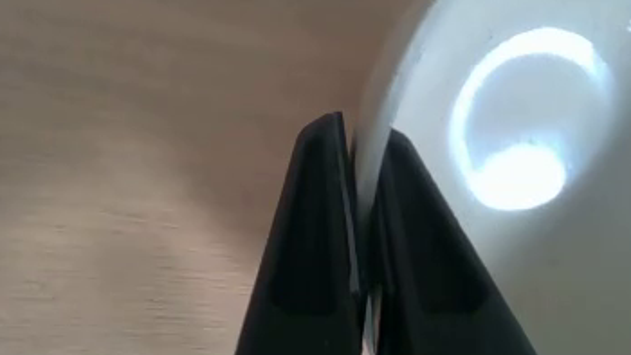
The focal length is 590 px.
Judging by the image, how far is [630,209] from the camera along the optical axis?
0.561 feet

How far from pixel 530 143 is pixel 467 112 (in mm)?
22

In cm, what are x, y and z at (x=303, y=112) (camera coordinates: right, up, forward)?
(-0.3, 1.8, 16.3)

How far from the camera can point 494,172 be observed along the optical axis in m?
0.17

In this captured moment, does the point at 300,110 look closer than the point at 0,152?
No

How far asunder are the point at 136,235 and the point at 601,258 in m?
0.13

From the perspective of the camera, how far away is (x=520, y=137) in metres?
0.17

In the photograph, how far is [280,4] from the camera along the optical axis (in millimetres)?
164

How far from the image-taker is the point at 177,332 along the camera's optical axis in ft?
0.45

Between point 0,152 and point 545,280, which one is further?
point 545,280

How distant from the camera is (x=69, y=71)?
0.435ft

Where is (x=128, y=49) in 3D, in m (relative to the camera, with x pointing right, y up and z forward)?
(-0.045, 0.031, 0.140)

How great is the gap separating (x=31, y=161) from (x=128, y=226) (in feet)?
0.08

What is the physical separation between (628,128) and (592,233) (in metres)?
0.03

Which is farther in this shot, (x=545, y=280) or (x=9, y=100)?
(x=545, y=280)

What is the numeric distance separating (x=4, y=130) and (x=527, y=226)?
14.1 centimetres

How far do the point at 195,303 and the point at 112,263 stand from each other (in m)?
0.02

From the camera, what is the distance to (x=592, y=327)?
0.16 m

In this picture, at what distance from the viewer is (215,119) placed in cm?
14.9

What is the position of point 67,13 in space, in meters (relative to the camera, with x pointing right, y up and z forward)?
(-0.057, 0.038, 0.134)

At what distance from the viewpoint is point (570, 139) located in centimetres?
17.1
